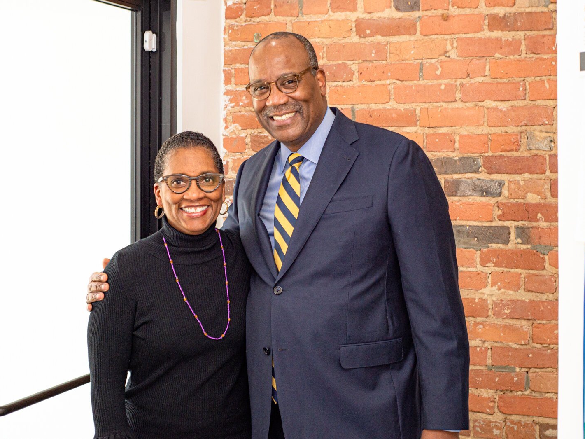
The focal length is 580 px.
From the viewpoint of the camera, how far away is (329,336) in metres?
1.50

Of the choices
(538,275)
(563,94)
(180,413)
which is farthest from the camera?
(538,275)

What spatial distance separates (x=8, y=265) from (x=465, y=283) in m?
1.70

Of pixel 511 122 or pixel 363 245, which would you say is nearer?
pixel 363 245

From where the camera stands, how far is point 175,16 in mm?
2391

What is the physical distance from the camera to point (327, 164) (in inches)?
63.0

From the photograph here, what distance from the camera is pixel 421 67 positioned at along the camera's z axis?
238 centimetres

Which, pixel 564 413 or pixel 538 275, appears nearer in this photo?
pixel 564 413

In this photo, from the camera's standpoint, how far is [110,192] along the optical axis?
2341mm

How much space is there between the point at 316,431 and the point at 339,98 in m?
1.45

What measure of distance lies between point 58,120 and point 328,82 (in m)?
1.11

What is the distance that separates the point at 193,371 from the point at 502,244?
4.65 ft

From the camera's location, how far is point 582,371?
1011 mm

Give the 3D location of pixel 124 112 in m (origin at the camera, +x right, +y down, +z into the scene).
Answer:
(-0.69, -0.44, 2.39)

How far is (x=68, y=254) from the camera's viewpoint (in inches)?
83.1

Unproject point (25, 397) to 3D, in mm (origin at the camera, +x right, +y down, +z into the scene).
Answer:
(-865, 576, 1878)

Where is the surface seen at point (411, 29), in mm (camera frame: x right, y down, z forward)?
(493, -788, 2387)

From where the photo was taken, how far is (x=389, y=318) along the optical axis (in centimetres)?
153

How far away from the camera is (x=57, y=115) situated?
2040 mm

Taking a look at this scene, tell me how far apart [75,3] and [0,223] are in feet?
2.86

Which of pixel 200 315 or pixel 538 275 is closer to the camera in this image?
pixel 200 315

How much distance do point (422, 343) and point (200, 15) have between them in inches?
66.9

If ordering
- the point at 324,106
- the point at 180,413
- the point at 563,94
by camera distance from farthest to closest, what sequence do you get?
the point at 324,106
the point at 180,413
the point at 563,94
